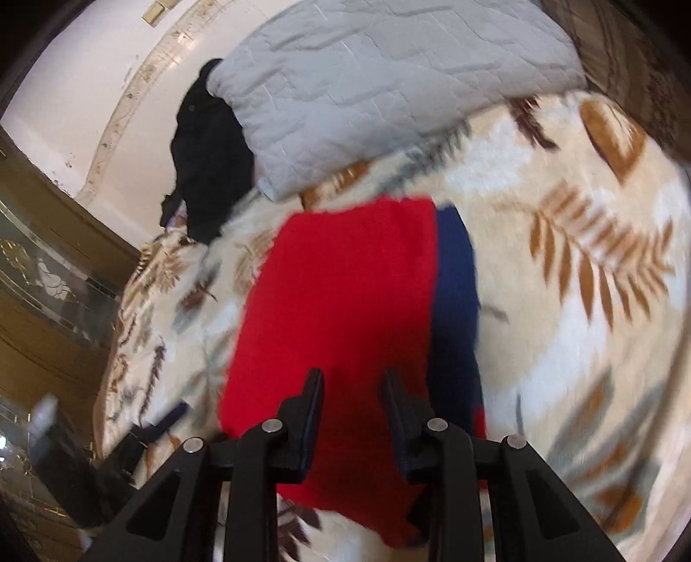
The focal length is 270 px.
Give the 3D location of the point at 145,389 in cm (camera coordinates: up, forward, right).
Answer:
(-16.4, 38.4, -39.9)

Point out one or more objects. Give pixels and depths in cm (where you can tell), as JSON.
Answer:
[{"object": "wooden glass-front cabinet", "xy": [48, 303]}, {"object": "red garment", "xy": [341, 311], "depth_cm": 17.6}]

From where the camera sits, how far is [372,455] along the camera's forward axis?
0.408 ft

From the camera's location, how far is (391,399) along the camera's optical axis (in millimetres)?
97

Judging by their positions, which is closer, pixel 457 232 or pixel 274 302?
pixel 457 232

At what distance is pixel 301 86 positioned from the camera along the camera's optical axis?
0.272 meters

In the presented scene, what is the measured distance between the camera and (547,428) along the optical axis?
0.373ft

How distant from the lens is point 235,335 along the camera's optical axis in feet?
1.028

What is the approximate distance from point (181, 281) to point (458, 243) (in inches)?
22.24

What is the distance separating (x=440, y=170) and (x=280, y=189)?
0.741ft

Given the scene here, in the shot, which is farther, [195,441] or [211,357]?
[211,357]

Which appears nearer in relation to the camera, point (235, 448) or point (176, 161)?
point (235, 448)

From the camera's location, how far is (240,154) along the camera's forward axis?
1.477 ft

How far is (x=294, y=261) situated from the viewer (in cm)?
23.0

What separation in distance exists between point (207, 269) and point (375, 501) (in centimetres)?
46.1

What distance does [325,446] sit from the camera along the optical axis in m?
0.135

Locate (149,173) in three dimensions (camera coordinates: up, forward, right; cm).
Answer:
(55.1, 76.8, -84.0)

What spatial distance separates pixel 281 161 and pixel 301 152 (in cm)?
3.3
